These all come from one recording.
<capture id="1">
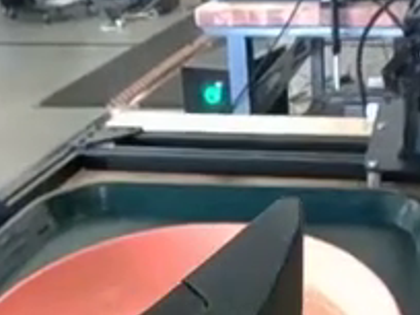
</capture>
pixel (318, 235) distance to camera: 56.1 centimeters
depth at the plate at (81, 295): 47.1 centimeters
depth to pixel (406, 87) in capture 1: 61.0 centimeters
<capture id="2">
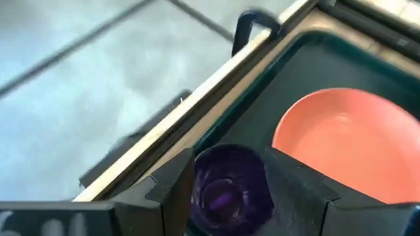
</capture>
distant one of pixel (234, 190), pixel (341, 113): pixel (341, 113)
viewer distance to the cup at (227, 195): 28.6 centimeters
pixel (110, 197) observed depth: 29.2 centimeters
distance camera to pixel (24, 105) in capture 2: 124.5 centimeters
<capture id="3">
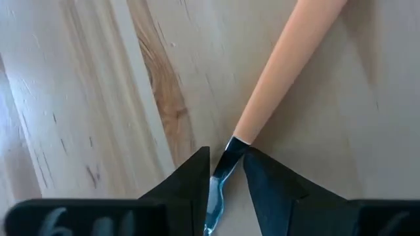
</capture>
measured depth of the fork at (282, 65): 9.2 centimeters
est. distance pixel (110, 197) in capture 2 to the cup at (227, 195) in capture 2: 15.7 centimeters
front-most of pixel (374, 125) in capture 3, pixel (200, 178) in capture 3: pixel (200, 178) in capture 3
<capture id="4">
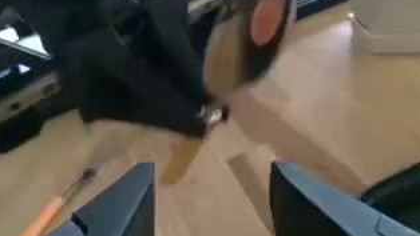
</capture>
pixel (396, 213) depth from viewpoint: 33.3 centimeters
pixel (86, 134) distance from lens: 53.7 centimeters
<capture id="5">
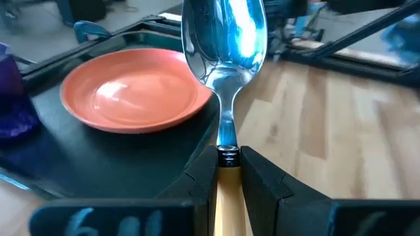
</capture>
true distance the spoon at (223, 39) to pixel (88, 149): 26.1 centimeters
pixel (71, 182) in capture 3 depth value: 11.8 centimeters
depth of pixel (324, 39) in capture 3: 9.5 centimeters
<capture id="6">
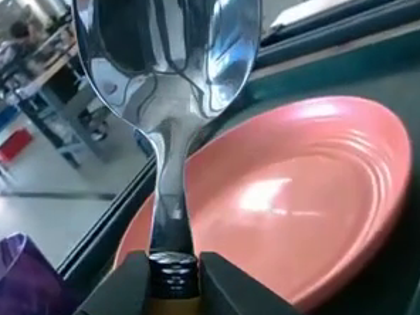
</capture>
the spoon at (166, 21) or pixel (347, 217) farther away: pixel (347, 217)
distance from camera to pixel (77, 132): 380.1 centimeters
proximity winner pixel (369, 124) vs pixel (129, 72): pixel (129, 72)
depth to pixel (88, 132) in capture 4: 53.9 centimeters
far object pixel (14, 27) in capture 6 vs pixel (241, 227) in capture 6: pixel (14, 27) in capture 6
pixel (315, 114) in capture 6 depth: 41.6 centimeters
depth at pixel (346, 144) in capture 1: 69.9 centimeters
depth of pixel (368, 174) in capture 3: 9.6 centimeters
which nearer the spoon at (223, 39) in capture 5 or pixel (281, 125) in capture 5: the spoon at (223, 39) in capture 5
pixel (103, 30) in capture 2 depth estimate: 152.4 centimeters
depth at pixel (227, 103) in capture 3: 10.4 centimeters
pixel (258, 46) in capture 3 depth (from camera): 10.0 centimeters
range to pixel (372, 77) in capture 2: 39.5 centimeters
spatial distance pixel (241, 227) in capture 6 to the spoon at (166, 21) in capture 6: 29.0 centimeters
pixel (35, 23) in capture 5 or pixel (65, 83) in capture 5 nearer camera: pixel (65, 83) in capture 5
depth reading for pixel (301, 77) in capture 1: 254.0 centimeters
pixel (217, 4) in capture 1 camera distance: 181.6 centimeters
